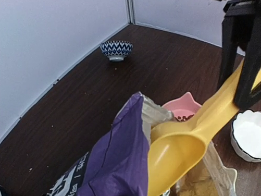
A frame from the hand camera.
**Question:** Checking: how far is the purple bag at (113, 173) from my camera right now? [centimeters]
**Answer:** 9.9 centimeters.

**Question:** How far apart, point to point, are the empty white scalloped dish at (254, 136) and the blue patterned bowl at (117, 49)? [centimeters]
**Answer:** 48.0 centimeters.

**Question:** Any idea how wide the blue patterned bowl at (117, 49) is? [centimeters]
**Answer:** 9.9 centimeters.

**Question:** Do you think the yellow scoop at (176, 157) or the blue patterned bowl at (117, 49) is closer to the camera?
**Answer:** The yellow scoop.

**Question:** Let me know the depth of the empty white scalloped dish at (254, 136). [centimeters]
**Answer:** 38.1 centimeters.

